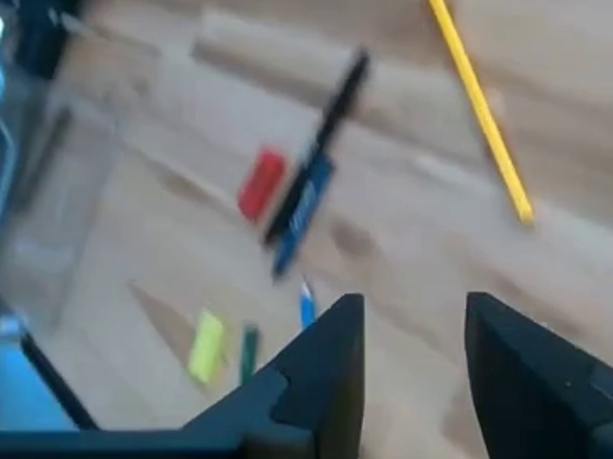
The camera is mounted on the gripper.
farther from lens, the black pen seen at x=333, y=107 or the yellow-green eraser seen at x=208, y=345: the yellow-green eraser
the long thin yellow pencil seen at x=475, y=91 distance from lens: 11 inches
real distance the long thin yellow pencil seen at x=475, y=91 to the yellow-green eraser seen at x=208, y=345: 10 inches
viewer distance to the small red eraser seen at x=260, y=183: 16 inches
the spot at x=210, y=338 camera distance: 16 inches
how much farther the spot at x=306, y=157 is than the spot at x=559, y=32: 4 inches
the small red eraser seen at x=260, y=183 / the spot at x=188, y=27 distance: 7 inches
